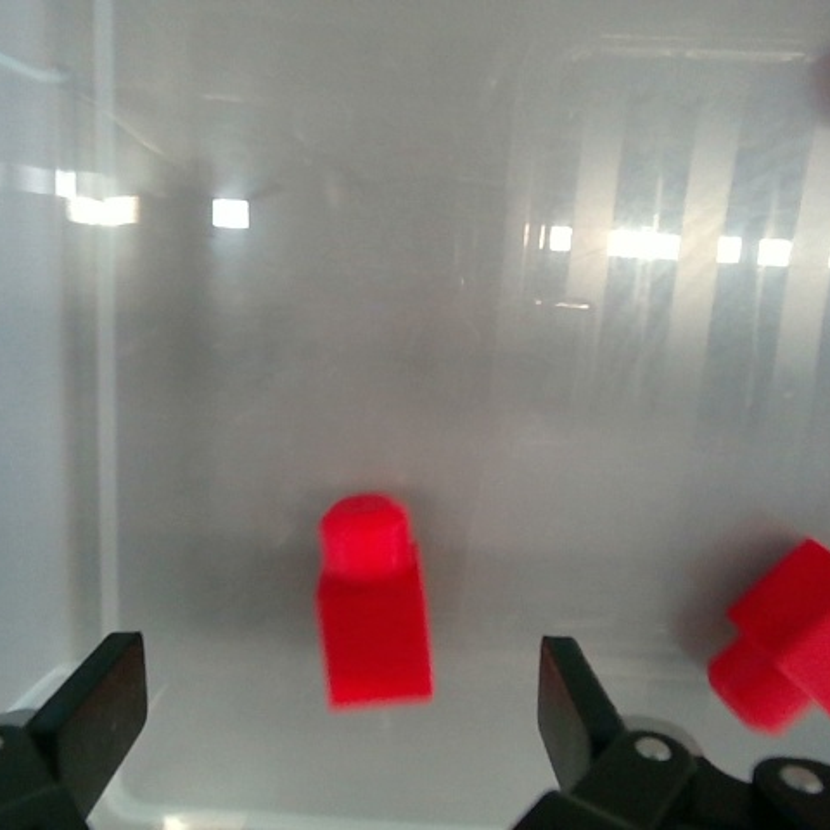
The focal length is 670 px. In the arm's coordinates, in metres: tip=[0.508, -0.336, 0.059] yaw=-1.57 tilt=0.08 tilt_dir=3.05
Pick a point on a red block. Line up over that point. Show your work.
Red block: at (376, 606)
Going straight down, the gripper lands at: (347, 636)
Gap right in the image ~ 0.008 m
Gap up in the image ~ 0.008 m
Image right, in the arm's axes = (cos(yaw), sin(yaw)) = (cos(-1.57), sin(-1.57)) = (0.001, -1.000)
Image up, in the arm's axes = (-sin(yaw), cos(yaw)) = (1.000, 0.001)
Move = gap right * image right + gap up * image up = 0.008 * (0.001, -1.000) + 0.008 * (1.000, 0.001) = (0.008, -0.008) m
New position = tip + move = (0.508, -0.336) + (0.008, -0.008) = (0.516, -0.344) m
Length of the move = sqrt(0.008**2 + (-0.008)**2) = 0.011 m
Already lined up (within 0.02 m)? 0.011 < 0.02, so yes
